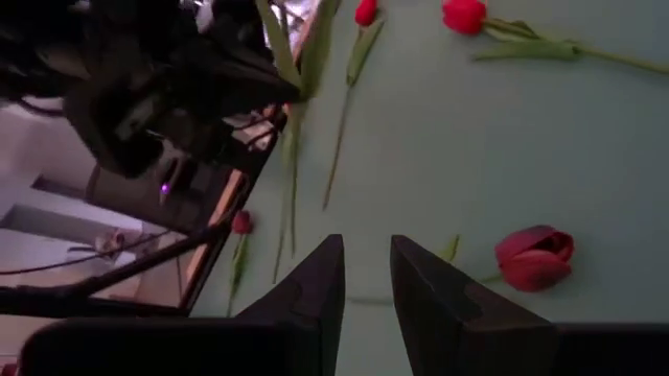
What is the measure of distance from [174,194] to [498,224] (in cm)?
106.1

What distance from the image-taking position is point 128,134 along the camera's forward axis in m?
0.20

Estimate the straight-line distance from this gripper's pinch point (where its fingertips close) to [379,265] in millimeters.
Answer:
244

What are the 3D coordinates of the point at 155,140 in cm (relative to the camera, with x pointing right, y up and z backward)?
(-12.1, 3.3, -22.5)

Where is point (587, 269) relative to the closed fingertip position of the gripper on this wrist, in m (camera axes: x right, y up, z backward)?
(0.144, -0.031, -0.098)

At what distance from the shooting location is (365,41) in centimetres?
50.1

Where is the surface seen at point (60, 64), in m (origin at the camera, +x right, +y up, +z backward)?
(-0.201, 0.092, -0.244)

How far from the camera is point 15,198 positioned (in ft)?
14.98

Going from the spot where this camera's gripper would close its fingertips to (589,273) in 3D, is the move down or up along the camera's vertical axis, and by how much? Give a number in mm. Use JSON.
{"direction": "down", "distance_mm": 32}

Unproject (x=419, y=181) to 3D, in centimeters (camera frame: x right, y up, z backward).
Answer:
(8.1, 0.9, -33.9)

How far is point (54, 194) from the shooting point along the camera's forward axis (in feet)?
15.59

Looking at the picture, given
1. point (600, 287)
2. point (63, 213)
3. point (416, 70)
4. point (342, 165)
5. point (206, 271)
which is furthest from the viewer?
point (63, 213)

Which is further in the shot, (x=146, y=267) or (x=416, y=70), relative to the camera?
(x=146, y=267)

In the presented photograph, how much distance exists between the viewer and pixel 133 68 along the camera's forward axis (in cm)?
20.8

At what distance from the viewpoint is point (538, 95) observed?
26.8 cm

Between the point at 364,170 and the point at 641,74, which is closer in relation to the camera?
the point at 641,74

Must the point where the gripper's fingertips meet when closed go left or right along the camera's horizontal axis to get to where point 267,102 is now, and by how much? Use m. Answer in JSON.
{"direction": "left", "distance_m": 0.061}

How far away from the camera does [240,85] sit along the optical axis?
232mm

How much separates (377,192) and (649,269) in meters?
0.24

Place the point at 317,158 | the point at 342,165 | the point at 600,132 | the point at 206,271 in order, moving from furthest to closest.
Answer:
the point at 206,271
the point at 317,158
the point at 342,165
the point at 600,132

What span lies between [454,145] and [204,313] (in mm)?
561

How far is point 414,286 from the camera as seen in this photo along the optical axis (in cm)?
8.3

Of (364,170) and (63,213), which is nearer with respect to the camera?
(364,170)

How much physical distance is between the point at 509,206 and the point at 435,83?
0.17 meters

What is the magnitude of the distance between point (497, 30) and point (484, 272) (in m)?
0.22

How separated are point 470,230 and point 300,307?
0.806 feet

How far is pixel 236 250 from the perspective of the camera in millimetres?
613
